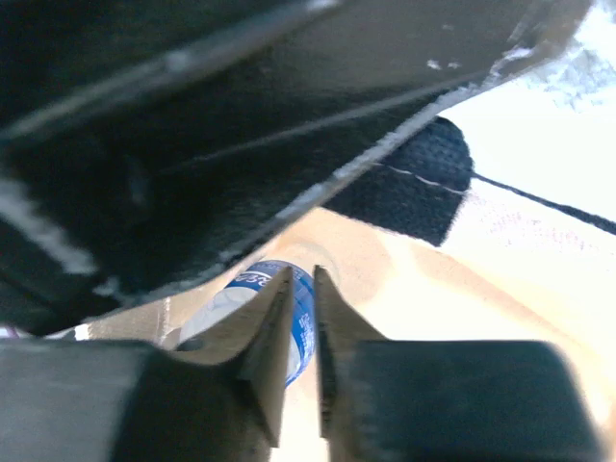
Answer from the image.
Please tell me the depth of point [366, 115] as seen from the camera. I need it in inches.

2.2 inches.

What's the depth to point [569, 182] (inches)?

11.5 inches.

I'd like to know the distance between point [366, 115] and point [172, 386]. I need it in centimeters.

4.5 centimeters.

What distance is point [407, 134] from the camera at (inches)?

2.2 inches.

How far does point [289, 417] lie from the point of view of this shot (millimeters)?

345 millimeters.

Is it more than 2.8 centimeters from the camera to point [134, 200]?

Yes.

